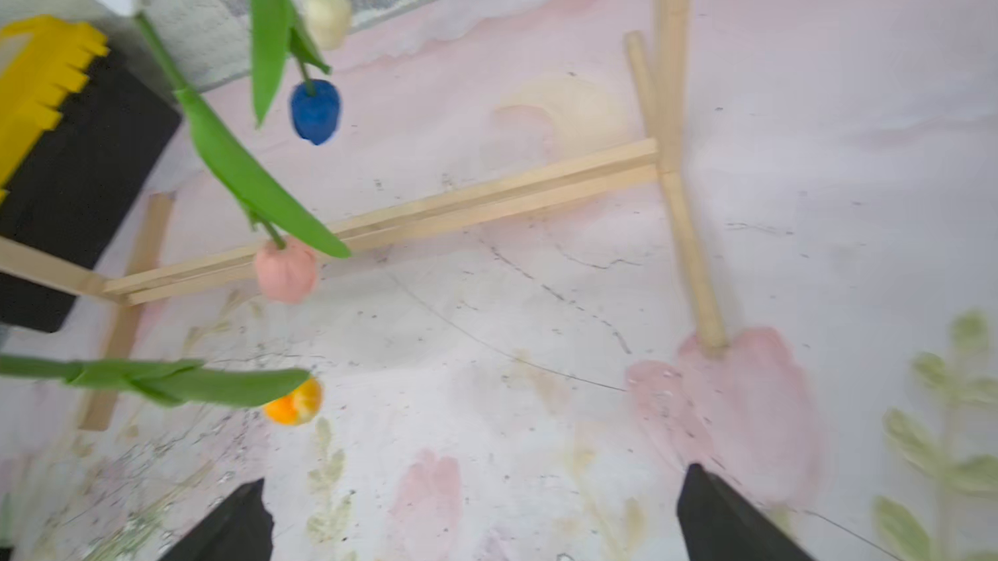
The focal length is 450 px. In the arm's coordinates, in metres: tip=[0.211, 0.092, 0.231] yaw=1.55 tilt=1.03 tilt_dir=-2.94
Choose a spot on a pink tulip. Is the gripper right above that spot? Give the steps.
Pink tulip: at (728, 413)
Where the gripper would land: (599, 520)
Error right in the image ≈ 0.084 m
Error up in the image ≈ 0.055 m
Image right, in the arm's axes = (cos(yaw), sin(yaw)) = (cos(1.55), sin(1.55)) = (0.021, 1.000)
Image up, in the arm's axes = (-sin(yaw), cos(yaw)) = (-1.000, 0.021)
Move = error right × image right + error up × image up = 0.084 × (0.021, 1.000) + 0.055 × (-1.000, 0.021) = (-0.053, 0.085) m
Target = tip + move = (0.211, 0.092) + (-0.053, 0.085) = (0.158, 0.177) m
Length of the move = √((-0.053)² + 0.085²) = 0.100 m
Lined up (within 0.02 m)? 0.100 ≥ 0.02, so no
